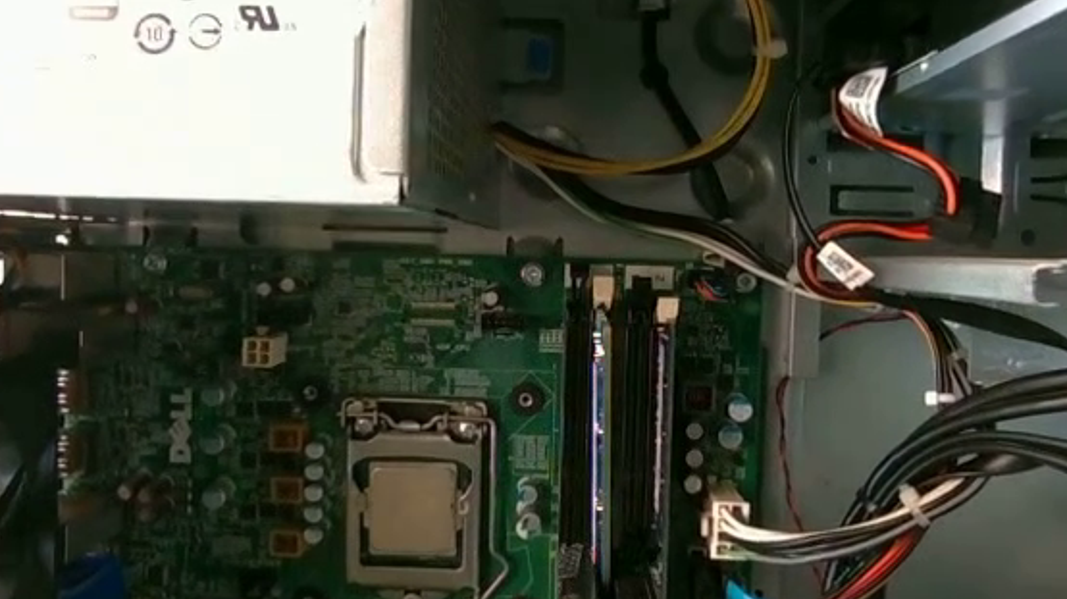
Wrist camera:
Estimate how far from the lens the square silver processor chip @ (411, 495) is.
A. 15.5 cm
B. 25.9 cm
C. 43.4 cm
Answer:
B
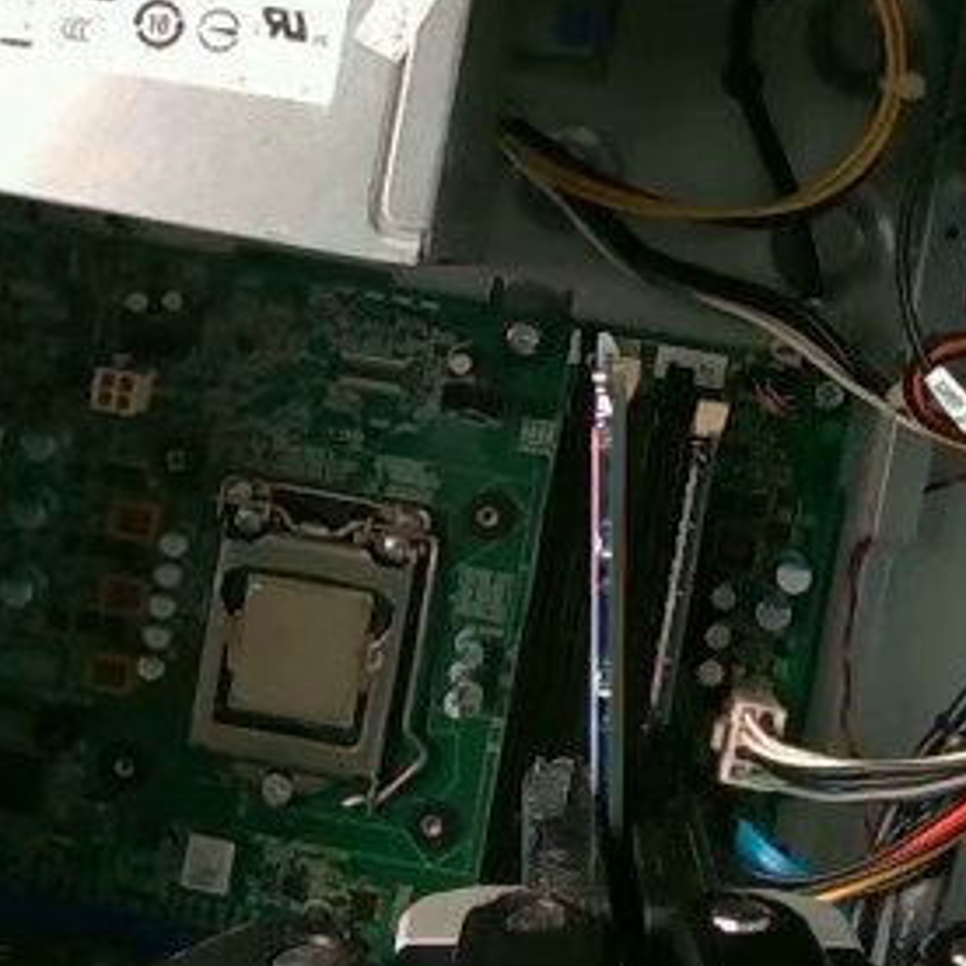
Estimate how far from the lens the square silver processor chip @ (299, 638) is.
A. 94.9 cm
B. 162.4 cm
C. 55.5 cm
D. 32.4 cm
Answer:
D
